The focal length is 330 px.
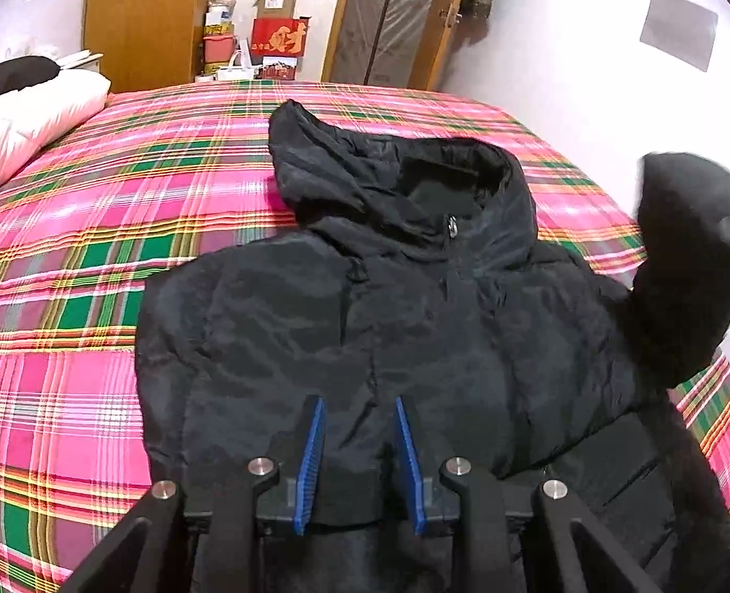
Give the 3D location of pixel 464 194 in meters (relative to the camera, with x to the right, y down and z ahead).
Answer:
(0.104, -0.107, 0.319)

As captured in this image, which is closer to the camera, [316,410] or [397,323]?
[316,410]

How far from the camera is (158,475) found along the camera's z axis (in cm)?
11.4

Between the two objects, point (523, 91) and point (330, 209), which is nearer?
point (330, 209)

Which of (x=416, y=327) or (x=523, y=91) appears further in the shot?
(x=523, y=91)

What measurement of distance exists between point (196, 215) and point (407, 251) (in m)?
0.231

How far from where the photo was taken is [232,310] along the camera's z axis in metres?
0.163

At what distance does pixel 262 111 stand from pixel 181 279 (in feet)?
1.989

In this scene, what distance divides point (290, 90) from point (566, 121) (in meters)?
1.343

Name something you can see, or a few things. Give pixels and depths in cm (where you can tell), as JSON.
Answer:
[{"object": "wooden wardrobe", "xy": [145, 15]}, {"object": "white quilt", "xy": [7, 131]}, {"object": "black hooded padded jacket", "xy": [362, 295], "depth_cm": 19.0}, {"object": "lifted sleeve", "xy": [695, 268]}, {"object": "door", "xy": [393, 15]}]

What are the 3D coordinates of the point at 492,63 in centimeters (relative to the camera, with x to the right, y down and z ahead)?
(87.9, -161.2, 168.7)

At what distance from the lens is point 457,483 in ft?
0.218

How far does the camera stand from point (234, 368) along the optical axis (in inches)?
5.75

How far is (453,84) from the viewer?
7.159 ft

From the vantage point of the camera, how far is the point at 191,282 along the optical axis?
17.1 cm

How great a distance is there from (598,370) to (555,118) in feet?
5.589

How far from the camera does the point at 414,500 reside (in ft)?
0.211

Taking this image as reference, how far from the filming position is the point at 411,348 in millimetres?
177
